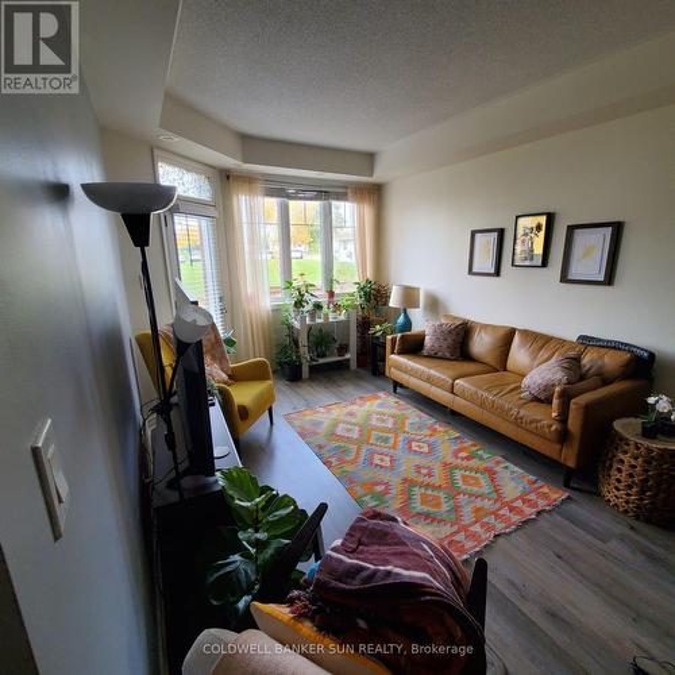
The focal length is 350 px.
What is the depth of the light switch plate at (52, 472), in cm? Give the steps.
Opposite edges: (39, 426), (64, 530)
Actual size ~ 15.6 cm
Size in pixels = sqrt((64 - 39)**2 + (530 - 426)**2) = 107 px
Distance = focal length * actual size / size in pixels = 350 * 15.6 / 107 = 51.0 cm
